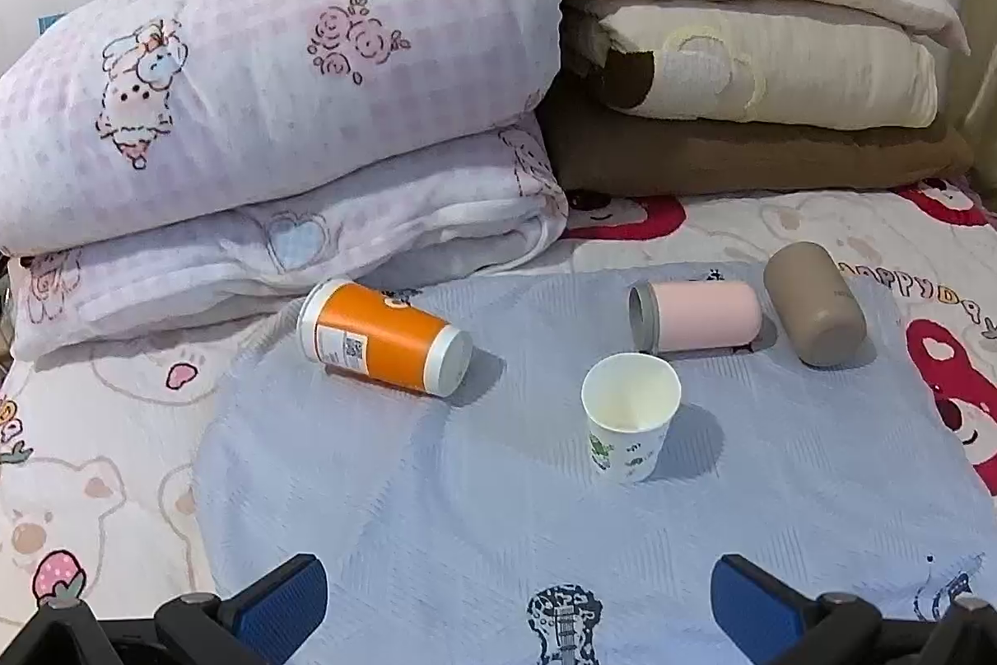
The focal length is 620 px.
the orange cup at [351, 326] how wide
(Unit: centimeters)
6.9 cm
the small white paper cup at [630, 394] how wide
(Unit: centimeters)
5.8 cm
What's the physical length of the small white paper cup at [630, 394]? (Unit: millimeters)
94 mm
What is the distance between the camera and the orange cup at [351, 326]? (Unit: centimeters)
48.7 cm
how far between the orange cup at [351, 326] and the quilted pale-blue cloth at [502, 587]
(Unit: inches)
9.4 in
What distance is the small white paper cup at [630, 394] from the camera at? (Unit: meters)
0.421 m
